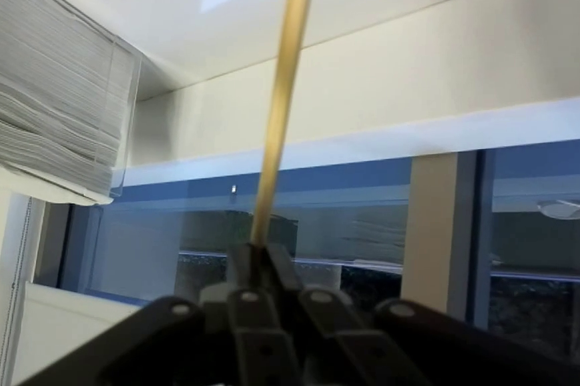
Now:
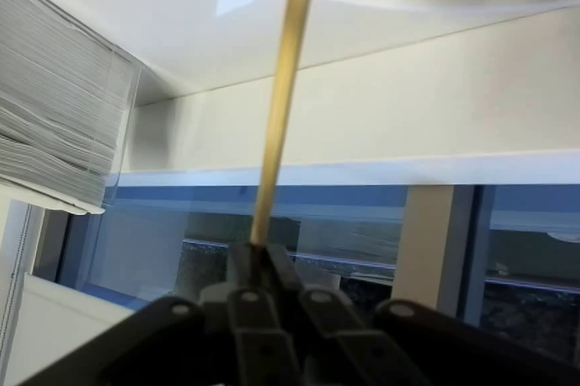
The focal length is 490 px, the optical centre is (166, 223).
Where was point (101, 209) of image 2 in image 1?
[110, 198]
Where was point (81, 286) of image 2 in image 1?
[83, 290]
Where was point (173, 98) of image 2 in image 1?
[173, 90]
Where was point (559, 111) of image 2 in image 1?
[562, 62]
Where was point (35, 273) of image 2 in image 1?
[35, 281]
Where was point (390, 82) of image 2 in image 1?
[390, 52]
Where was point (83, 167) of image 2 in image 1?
[90, 156]
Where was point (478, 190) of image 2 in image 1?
[480, 157]
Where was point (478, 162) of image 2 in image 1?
[484, 121]
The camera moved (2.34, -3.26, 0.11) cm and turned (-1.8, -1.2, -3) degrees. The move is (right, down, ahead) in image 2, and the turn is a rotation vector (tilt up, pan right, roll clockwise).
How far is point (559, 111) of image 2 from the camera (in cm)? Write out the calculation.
Same point in image 1: (562, 62)
Lens distortion: small
Corrected for the turn = (562, 62) rotated by (1.8, 1.2, 3) degrees = (592, 64)
Disparity in y = 64 - 111 = -47 px
Pixels from centre = 64 - 223 = -159 px
Depth = (focal length · move down - pixels from centre · move ahead) / disparity = (490 · (-3.26) - (-159) · 0.11) / (-47) = (-1597.4 - (-17.49)) / (-47) = -1579.91 / (-47) = 33.6 cm
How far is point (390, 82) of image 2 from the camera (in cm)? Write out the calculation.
Same point in image 1: (390, 52)
Lens distortion: small
Corrected for the turn = (390, 52) rotated by (1.8, 1.2, 3) degrees = (414, 45)
Disparity in y = 45 - 82 = -37 px
Pixels from centre = 45 - 223 = -178 px
Depth = (focal length · move down - pixels from centre · move ahead) / disparity = (490 · (-3.26) - (-178) · 0.11) / (-37) = (-1597.4 - (-19.58)) / (-37) = -1577.82 / (-37) = 42.6 cm
